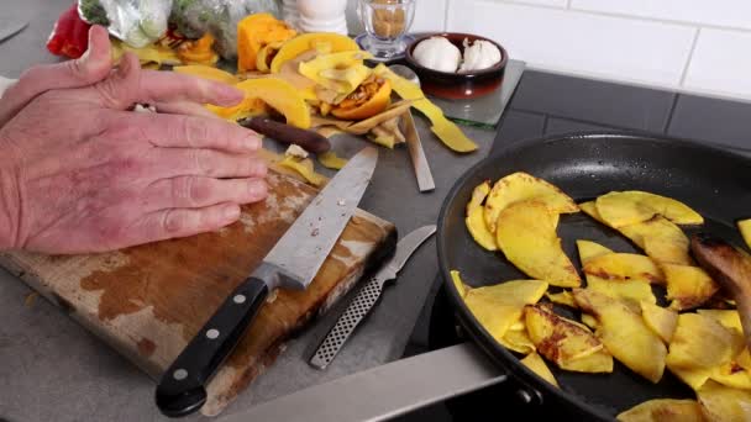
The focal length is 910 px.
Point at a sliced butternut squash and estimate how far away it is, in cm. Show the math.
Pixel: (269, 98)
Endpoints: (210, 105), (306, 105)
Size in pixels = 306 − 210 = 96 px
Real size ≈ 9.5 cm
Depth = focal length × real size / size in pixels = 910 × 9.5 / 96 = 90.1 cm
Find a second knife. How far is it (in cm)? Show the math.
Pixel: (368, 297)
Endpoints: (314, 367), (425, 226)
Size in pixels = √((425 − 314)² + (367 − 226)²) = 179 px
Real size ≈ 13.7 cm
Depth = focal length × real size / size in pixels = 910 × 13.7 / 179 = 69.6 cm
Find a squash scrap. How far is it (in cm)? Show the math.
Pixel: (642, 209)
Endpoints: (595, 204), (700, 215)
Size in pixels = √((700 − 595)² + (215 − 204)²) = 106 px
Real size ≈ 8.8 cm
Depth = focal length × real size / size in pixels = 910 × 8.8 / 106 = 75.5 cm
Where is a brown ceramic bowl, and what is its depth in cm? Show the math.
Pixel: (458, 79)
Endpoints: (406, 63), (503, 75)
Size in pixels = √((503 − 406)² + (75 − 63)²) = 98 px
Real size ≈ 10.1 cm
Depth = focal length × real size / size in pixels = 910 × 10.1 / 98 = 93.8 cm
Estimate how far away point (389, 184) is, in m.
0.833
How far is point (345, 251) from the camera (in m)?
0.716
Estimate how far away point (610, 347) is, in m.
0.653
